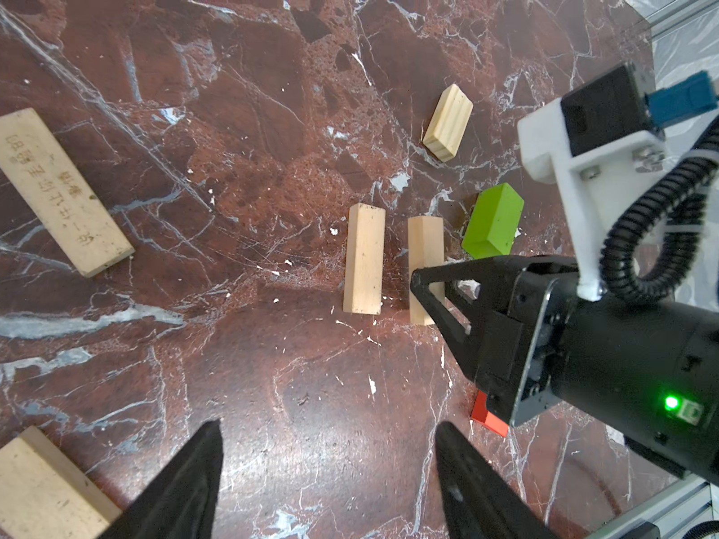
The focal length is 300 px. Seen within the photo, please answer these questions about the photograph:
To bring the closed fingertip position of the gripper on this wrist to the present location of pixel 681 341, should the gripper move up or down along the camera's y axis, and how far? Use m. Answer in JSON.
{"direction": "up", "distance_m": 0.026}

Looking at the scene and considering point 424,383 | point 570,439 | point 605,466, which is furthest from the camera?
point 605,466

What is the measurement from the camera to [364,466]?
224 mm

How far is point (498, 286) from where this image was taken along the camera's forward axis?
0.523ft

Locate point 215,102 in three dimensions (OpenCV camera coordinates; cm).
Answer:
(-9.4, -10.1, 18.8)

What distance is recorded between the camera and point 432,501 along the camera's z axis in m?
0.26

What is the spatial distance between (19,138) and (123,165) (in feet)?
0.14

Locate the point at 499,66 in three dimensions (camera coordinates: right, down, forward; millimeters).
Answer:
(152, -209, 349)

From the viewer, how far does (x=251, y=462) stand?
183 mm

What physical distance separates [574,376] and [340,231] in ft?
0.51

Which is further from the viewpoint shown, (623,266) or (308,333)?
(308,333)

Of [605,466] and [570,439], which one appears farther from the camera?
[605,466]

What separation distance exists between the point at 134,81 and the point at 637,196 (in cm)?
26.2

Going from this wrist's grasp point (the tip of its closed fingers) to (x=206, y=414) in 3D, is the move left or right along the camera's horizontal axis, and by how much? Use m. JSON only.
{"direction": "left", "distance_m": 0.082}

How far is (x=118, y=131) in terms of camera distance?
0.16m

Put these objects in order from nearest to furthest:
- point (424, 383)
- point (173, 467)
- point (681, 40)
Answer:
point (173, 467), point (424, 383), point (681, 40)

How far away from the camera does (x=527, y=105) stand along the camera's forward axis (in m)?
0.37

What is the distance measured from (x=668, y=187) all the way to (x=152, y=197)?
239 mm

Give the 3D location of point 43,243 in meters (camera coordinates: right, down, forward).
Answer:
(-0.163, -0.012, 0.140)

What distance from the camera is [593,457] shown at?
38.3cm

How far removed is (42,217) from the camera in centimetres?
13.0

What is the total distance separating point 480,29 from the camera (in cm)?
33.6

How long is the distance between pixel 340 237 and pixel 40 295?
0.575ft

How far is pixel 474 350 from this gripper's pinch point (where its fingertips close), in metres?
0.11

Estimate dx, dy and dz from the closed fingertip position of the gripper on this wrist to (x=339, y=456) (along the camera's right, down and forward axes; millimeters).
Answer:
(-6, 74, 121)

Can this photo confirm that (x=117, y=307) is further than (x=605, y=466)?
No

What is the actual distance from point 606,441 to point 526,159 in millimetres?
406
